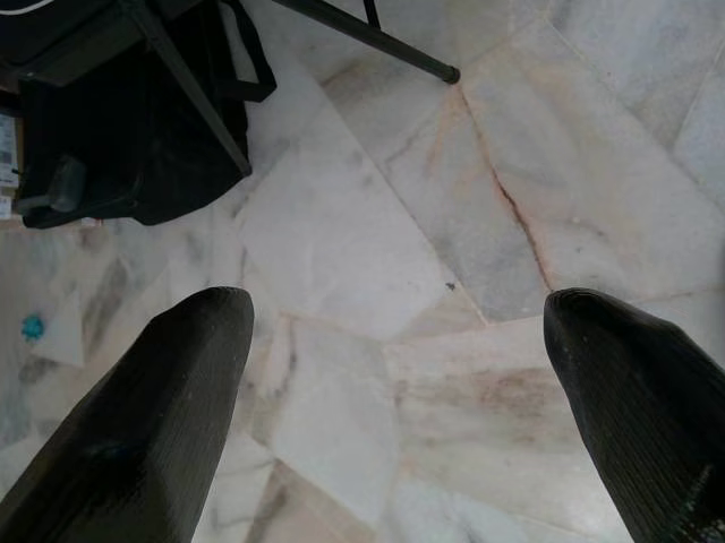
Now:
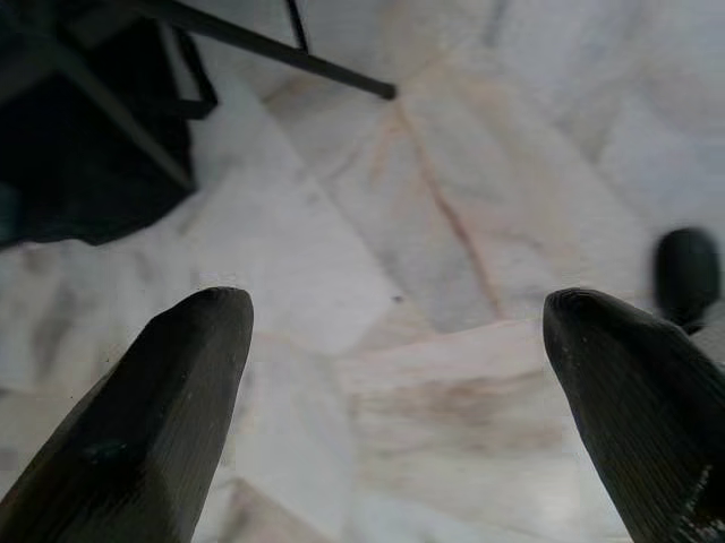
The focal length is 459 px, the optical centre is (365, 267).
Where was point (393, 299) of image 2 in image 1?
[445, 285]
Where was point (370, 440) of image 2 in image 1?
[415, 427]
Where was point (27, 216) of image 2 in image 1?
[91, 190]
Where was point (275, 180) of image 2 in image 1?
[330, 163]
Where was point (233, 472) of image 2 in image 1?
[272, 453]
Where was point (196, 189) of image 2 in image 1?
[250, 172]
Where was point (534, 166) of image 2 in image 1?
[601, 153]
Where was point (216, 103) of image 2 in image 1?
[276, 86]
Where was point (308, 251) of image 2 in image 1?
[360, 235]
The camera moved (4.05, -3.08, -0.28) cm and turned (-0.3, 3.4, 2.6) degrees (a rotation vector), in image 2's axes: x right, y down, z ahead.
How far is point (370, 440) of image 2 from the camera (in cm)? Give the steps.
Match in image 1: (415, 427)
Lens distortion: small
Corrected for the turn = (415, 427) rotated by (0.3, -3.4, -2.6) degrees = (395, 422)
Disparity in x = 395 - 370 = 25 px
Pixels from centre = 395 - 365 = 30 px
Depth = (focal length × move right - pixels from centre × move ahead) / disparity = (459 × 4.05 - 30 × (-0.28)) / 25 = (1858.95 - (-8.4)) / 25 = 1867.35 / 25 = 74.7 cm
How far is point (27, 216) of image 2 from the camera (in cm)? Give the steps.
Match in image 1: (91, 190)
Lens distortion: small
Corrected for the turn = (91, 190) rotated by (0.3, -3.4, -2.6) degrees = (49, 198)
Disparity in x = 49 - 27 = 22 px
Pixels from centre = 49 - 365 = -316 px
Depth = (focal length × move right - pixels from centre × move ahead) / disparity = (459 × 4.05 - (-316) × (-0.28)) / 22 = (1858.95 - 88.48) / 22 = 1770.47 / 22 = 80.5 cm
